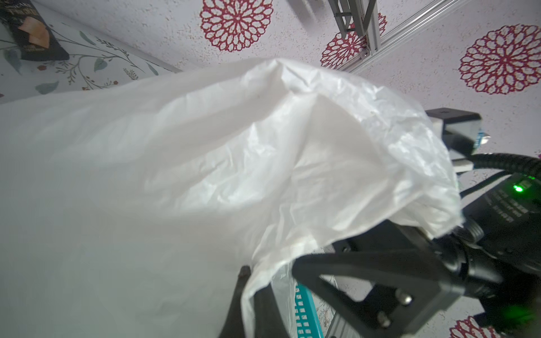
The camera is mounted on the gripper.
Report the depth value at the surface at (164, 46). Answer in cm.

43.9 centimeters

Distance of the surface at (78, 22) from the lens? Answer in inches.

13.3 inches

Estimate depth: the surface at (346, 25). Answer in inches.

16.2 inches

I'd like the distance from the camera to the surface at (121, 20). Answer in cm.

36.5 centimeters

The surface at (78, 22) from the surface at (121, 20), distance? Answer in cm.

6.9 centimeters

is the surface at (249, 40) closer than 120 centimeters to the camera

yep

